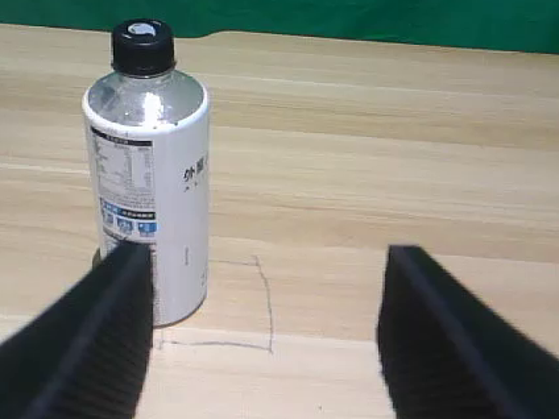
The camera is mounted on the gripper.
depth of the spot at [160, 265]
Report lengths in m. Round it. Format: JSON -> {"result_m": 0.37}
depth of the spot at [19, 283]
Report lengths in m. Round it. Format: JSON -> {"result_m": 0.43}
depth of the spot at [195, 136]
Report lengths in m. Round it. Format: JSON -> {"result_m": 0.33}
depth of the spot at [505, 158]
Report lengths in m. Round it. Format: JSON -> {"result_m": 0.57}
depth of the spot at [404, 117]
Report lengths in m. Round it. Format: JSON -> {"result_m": 0.61}
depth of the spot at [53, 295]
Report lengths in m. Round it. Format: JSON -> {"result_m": 0.42}
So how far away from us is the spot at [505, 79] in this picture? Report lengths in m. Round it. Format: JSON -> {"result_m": 0.67}
